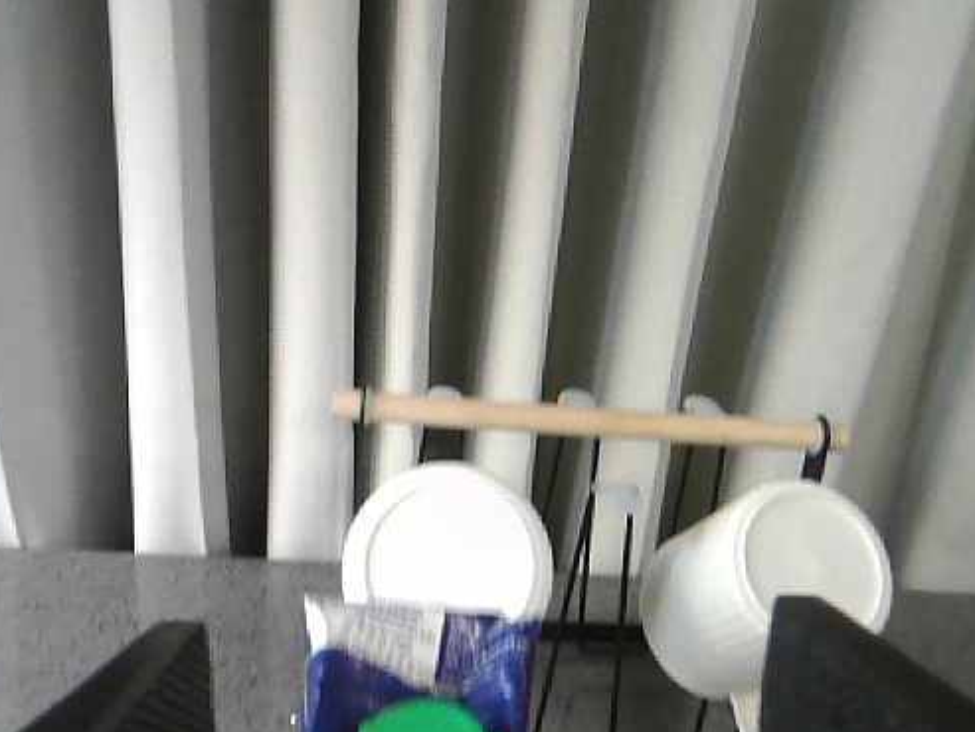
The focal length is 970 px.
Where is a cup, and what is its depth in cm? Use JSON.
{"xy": [794, 539], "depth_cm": 40.5}
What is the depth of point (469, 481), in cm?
39.6
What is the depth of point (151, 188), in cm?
51.4
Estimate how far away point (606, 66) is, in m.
0.541
